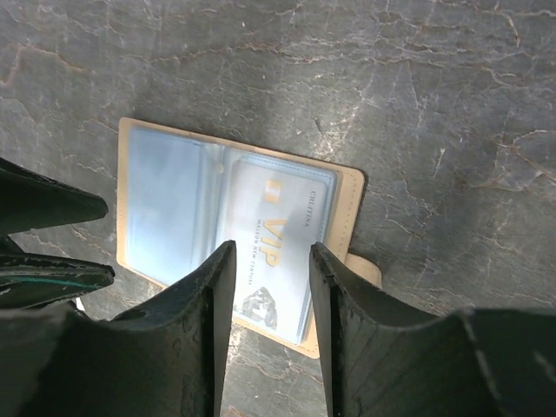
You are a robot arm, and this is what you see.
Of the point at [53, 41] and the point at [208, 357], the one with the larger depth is the point at [53, 41].
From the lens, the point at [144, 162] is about 21.3 centimetres away.
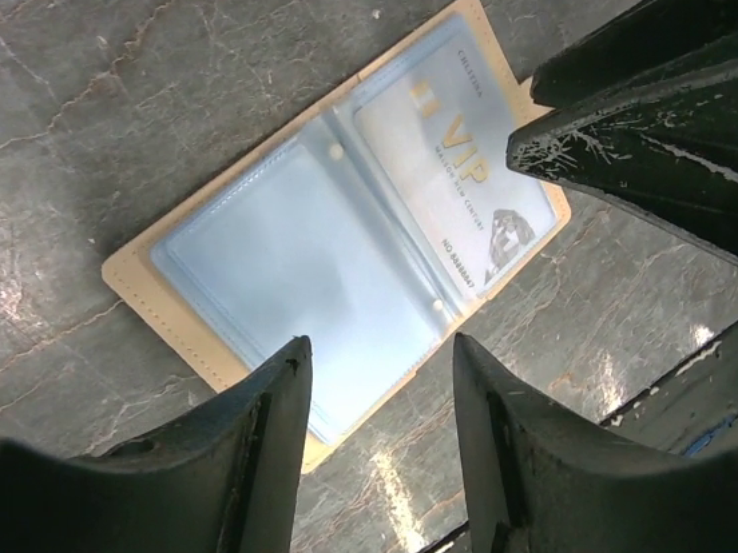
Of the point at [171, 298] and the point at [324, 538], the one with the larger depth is the point at [324, 538].
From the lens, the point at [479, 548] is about 10.8 centimetres away.
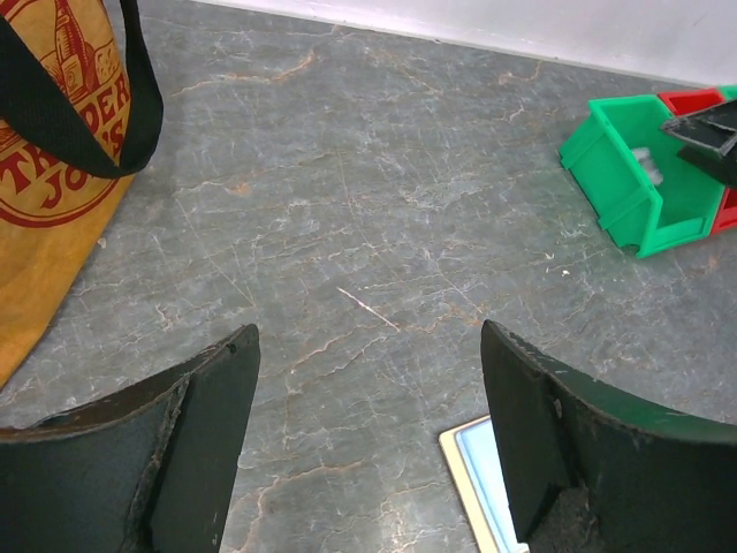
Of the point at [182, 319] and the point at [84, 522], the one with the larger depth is the point at [182, 319].
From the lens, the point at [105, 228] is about 38.0 centimetres away.
